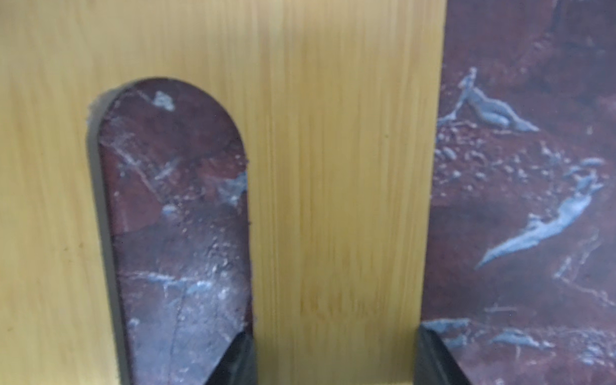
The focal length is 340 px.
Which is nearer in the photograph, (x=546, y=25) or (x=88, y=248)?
(x=546, y=25)

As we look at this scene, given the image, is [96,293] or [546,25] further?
[96,293]

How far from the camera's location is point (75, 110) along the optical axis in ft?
0.276

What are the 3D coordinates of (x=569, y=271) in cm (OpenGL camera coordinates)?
(7.4, -2.1, -9.1)

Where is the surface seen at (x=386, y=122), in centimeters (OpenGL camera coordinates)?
(2.0, 1.6, -8.1)

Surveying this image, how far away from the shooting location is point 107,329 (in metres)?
0.103

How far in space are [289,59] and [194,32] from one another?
2.2 cm

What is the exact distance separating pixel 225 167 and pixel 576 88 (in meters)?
0.089

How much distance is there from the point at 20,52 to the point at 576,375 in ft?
0.559

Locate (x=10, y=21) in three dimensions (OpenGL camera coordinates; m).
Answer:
(-0.066, 0.036, -0.079)

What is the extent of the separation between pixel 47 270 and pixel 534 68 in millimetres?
133

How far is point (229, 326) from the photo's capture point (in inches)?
3.99

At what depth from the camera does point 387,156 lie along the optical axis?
0.273 ft

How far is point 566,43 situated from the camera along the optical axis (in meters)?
0.073

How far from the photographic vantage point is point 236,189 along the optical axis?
0.089 meters

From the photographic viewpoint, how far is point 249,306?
0.325ft

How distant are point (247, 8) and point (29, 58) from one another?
5.1 cm

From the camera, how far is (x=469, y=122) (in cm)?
8.0

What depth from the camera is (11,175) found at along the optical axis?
9.0 cm

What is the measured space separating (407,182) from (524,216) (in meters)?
0.034
